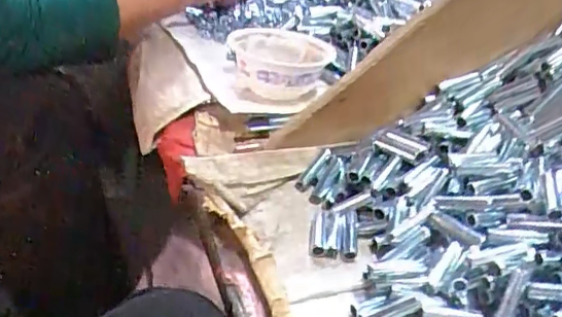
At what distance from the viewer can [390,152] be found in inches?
19.99

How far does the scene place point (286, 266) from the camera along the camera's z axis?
1.494 feet

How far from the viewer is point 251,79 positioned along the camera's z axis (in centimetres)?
58.5

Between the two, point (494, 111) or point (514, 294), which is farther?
point (494, 111)

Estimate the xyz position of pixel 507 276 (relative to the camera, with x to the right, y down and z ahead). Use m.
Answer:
(0.160, 0.083, 0.408)

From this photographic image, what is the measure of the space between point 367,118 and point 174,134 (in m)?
0.19

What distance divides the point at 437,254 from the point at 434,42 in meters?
0.19

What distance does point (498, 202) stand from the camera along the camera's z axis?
445mm

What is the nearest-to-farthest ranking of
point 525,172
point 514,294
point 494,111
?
point 514,294, point 525,172, point 494,111

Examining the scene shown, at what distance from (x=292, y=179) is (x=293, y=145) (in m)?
0.03

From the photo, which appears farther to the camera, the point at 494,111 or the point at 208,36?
the point at 208,36

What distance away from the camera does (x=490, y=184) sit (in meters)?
0.46

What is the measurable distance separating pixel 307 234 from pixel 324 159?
78 millimetres

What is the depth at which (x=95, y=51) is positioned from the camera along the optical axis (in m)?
0.60

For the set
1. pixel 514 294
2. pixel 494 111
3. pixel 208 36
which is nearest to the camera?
pixel 514 294

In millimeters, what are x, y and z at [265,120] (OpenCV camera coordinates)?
(-16, -37, 574)

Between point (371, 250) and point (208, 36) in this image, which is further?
point (208, 36)

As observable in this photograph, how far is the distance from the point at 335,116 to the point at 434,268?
176mm

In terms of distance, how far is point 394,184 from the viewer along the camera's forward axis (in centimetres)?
49.3

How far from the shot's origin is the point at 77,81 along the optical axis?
0.63m

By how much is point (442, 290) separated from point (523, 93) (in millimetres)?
207

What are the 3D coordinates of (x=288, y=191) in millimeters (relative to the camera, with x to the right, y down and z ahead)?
(7, 30, 524)

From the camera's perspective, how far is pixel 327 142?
1.812ft
